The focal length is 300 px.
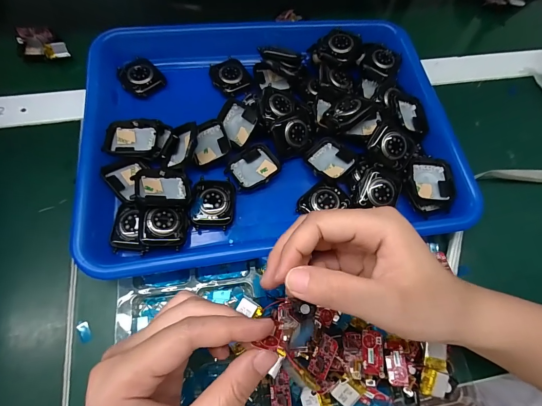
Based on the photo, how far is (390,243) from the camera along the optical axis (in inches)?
6.39

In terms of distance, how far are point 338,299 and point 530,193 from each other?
0.283 m

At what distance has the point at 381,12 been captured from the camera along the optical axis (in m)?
1.748

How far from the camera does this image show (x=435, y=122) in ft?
0.938

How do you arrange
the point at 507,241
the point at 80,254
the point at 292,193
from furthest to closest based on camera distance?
1. the point at 507,241
2. the point at 292,193
3. the point at 80,254

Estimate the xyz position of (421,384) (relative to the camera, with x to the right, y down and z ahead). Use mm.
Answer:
(113, 137, 223)

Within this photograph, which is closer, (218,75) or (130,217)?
(130,217)

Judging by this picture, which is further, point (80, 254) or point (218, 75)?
point (218, 75)

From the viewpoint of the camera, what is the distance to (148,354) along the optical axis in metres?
0.136

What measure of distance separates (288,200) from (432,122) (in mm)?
161

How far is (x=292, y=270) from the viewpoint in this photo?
0.511 feet

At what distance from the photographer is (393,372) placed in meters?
0.215

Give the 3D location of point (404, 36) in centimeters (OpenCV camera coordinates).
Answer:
(14.4, -17.9, 31.9)

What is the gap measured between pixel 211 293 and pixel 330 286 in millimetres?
133

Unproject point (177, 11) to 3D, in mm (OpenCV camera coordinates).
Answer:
(-331, -676, 1045)

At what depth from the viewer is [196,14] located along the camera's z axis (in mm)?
1025

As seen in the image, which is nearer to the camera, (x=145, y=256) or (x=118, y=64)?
(x=145, y=256)

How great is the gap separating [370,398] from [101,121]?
31.5 centimetres

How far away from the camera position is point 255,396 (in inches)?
8.74

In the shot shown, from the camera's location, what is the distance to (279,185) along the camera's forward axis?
26.9 centimetres

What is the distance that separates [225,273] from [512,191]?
0.299 m

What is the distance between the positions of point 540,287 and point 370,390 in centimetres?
19.7

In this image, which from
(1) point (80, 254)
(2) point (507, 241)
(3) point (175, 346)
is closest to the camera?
(3) point (175, 346)
